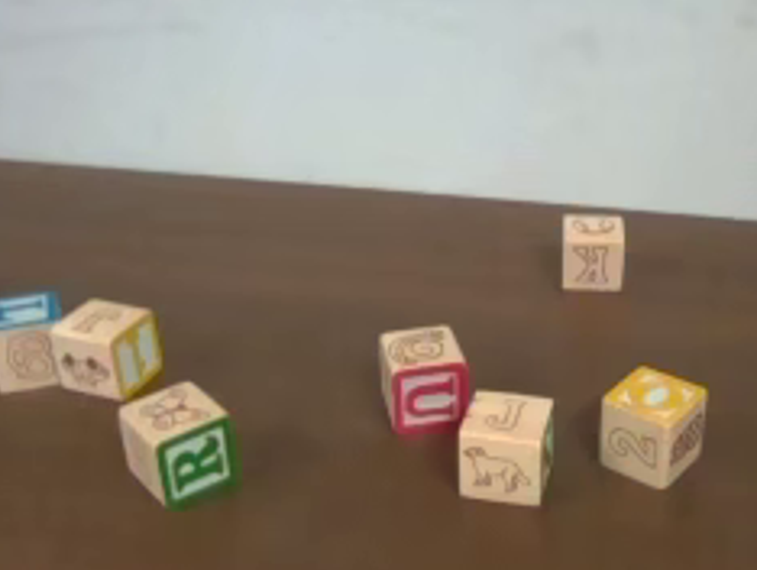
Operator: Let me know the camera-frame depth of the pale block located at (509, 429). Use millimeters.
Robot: Maybe 377 mm.
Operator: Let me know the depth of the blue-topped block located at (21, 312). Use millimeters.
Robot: Maybe 446 mm.
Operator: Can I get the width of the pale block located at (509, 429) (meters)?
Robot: Something like 0.034 m.
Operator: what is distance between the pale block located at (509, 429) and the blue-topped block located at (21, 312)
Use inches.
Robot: Somewhere around 8.8 in.
